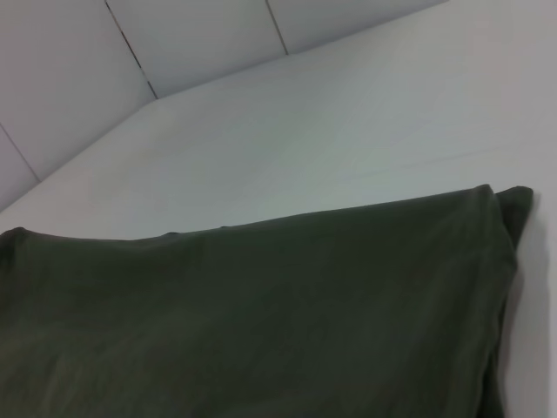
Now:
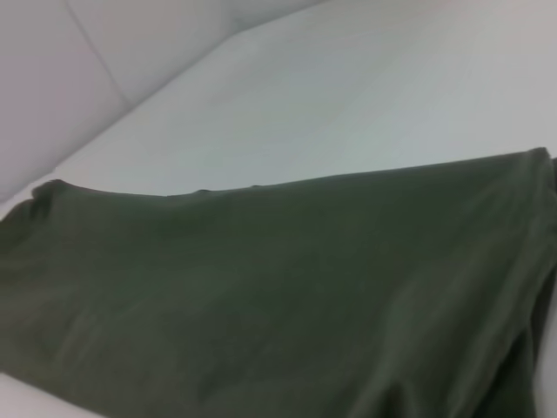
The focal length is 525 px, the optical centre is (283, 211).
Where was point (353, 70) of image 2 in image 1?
[256, 146]
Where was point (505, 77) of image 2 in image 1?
[385, 159]
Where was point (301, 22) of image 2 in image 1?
[212, 92]
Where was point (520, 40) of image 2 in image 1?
[400, 122]
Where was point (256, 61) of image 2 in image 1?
[167, 132]
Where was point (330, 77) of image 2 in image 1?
[234, 152]
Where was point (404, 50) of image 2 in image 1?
[301, 127]
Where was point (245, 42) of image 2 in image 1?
[158, 110]
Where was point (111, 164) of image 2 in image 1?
hidden
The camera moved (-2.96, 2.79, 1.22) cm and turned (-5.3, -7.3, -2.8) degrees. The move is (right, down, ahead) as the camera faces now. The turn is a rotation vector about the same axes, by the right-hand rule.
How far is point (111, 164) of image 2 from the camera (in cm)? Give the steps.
Same point in image 1: hidden, so can't triangulate
Depth ≈ 76.2 cm
